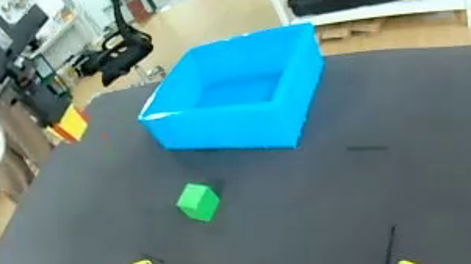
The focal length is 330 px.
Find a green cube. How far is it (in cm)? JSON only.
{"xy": [197, 199], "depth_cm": 35.2}
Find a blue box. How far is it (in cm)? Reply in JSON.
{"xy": [237, 91], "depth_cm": 51.1}
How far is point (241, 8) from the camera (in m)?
2.791
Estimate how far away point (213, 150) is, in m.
0.443
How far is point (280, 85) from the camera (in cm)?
35.5
